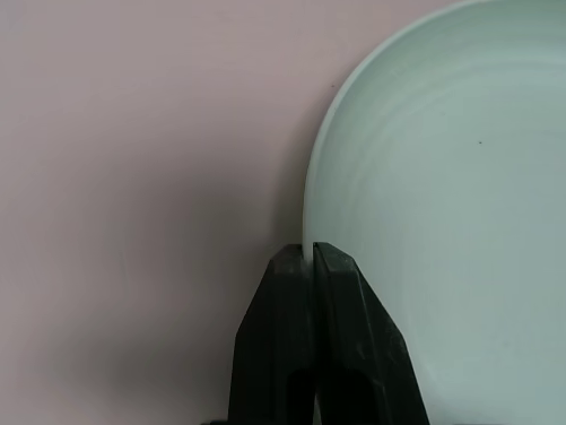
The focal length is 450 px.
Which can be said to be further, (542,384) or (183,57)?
(183,57)

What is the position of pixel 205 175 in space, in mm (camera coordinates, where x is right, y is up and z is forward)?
(-26, 12, 147)

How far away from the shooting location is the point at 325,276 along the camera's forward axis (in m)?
0.10

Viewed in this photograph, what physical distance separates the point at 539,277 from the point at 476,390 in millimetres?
40

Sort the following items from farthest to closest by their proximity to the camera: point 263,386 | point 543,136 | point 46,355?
1. point 543,136
2. point 46,355
3. point 263,386

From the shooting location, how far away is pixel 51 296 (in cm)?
13.2

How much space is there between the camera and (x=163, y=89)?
15.3 cm

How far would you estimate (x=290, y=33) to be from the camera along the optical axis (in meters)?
0.16

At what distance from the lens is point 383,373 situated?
0.08 meters

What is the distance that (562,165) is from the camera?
147mm

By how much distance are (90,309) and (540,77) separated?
16.5cm

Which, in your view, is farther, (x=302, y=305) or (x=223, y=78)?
(x=223, y=78)

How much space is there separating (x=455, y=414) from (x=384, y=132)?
85 mm

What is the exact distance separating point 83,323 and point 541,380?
0.14 m

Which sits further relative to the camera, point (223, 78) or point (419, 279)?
point (223, 78)

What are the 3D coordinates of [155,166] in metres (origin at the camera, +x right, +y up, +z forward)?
(-0.042, 0.015, 0.146)

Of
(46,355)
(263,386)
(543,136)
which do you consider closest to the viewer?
(263,386)

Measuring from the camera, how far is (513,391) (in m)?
0.13

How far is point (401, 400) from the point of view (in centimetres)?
7.1

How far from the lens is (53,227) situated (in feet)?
0.45

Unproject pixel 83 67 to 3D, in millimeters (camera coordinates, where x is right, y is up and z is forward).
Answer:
(-71, 51, 153)

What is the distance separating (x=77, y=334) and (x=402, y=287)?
98 millimetres

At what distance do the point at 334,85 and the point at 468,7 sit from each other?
0.05 m
